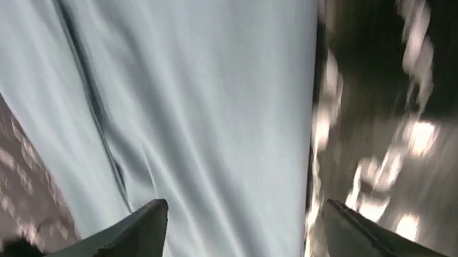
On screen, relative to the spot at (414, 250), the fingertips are higher.
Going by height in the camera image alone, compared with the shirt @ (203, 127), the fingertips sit lower.
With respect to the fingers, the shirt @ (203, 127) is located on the left.
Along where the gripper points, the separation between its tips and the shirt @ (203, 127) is 0.072 m.
